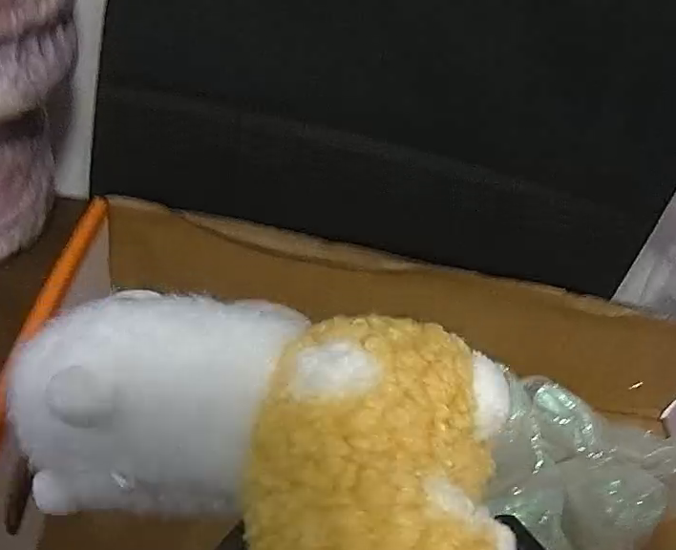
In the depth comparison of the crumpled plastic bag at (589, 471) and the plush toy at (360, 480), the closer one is the plush toy.
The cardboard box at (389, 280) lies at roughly 32 centimeters from the camera.
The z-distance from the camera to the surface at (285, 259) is 31 centimeters.
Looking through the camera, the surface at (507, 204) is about 30 centimeters away.
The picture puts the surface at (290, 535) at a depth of 11 centimeters.
